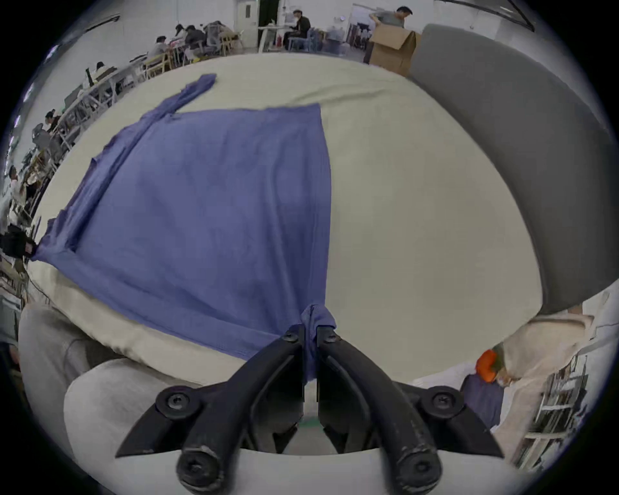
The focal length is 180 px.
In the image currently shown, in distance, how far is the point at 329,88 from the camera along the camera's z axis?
370 millimetres

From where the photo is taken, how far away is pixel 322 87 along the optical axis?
0.369 meters
